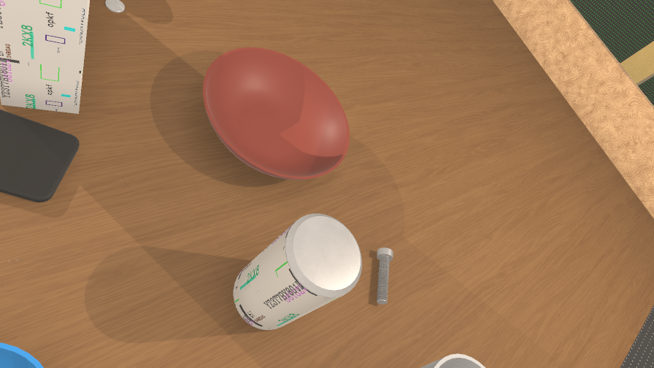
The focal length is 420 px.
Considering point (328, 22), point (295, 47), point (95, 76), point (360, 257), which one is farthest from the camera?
point (328, 22)

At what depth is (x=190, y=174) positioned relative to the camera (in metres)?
0.421

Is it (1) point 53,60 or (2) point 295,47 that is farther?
(2) point 295,47

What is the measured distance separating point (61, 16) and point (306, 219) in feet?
0.749

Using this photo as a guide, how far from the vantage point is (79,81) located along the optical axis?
1.167 feet

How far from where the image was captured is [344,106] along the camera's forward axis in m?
0.596

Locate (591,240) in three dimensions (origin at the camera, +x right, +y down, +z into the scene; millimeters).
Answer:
(492, 105, 774)

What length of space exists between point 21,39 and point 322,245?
0.885 ft

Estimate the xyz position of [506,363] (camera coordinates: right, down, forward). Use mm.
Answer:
(223, 224, 517)

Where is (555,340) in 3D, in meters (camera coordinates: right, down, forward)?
(0.321, 0.220, 0.585)

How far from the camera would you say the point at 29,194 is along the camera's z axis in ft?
1.088

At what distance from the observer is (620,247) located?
2.686ft

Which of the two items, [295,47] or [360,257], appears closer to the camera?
[360,257]

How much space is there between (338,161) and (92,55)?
0.279 meters

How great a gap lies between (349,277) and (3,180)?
11.07 inches

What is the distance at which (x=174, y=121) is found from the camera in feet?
1.447

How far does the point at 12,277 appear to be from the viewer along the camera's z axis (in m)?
0.307

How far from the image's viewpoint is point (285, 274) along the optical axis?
30.0cm

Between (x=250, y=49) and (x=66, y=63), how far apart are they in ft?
0.662

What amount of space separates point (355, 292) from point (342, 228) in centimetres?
15.3

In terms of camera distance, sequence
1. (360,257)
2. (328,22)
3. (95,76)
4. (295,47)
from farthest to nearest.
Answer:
(328,22) > (295,47) > (95,76) > (360,257)

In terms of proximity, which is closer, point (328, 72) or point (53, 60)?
point (53, 60)

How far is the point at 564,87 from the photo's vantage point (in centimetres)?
104.5
